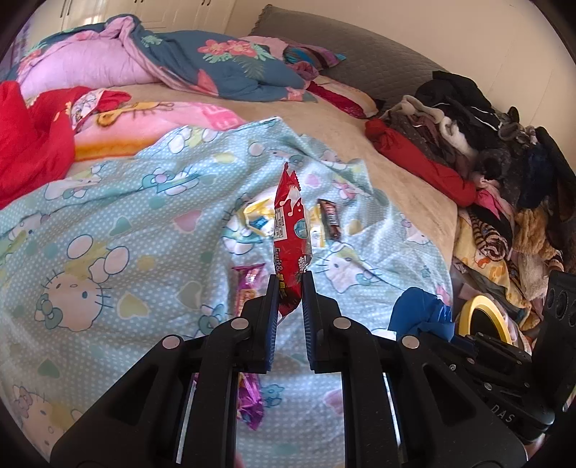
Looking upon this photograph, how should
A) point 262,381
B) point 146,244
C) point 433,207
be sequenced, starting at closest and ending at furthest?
point 262,381 → point 146,244 → point 433,207

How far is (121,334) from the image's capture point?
0.450 feet

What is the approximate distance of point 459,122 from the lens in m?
0.67

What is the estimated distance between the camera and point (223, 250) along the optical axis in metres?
0.22

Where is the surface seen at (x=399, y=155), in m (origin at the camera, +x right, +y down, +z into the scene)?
(0.400, -0.263, 0.690)

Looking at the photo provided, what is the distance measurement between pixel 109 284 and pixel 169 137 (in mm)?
238

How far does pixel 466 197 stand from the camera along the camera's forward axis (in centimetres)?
69.3

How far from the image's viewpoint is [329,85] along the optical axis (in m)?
1.15

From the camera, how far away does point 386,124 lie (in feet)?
2.50

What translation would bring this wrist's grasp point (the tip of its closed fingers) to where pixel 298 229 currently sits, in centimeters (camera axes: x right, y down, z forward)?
(0.7, -3.5, 1.3)

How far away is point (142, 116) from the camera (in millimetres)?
279

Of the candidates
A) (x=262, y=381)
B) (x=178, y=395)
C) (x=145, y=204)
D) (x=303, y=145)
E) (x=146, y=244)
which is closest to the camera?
(x=178, y=395)

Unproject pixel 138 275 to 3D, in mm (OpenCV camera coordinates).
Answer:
(-150, 46, 182)

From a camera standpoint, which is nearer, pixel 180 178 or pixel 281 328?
pixel 281 328

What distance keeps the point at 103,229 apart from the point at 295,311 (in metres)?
0.24

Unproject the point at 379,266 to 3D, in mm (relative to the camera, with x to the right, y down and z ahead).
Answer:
(141, 57, 318)

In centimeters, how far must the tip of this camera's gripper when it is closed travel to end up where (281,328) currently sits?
9.9

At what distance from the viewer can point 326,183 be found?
0.39 metres

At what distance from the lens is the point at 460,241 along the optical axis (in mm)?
711

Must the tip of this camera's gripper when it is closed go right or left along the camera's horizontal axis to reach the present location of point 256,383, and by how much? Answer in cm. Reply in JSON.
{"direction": "left", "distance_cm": 2.4}

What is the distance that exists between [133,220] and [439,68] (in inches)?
69.95

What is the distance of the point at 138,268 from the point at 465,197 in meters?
1.04

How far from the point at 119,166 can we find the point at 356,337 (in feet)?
1.11

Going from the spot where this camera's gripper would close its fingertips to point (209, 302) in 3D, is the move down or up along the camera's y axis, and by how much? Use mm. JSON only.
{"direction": "down", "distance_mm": 32}

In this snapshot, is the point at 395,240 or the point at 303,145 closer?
the point at 395,240

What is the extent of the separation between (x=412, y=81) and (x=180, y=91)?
1330 millimetres

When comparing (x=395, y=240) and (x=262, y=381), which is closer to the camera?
(x=262, y=381)
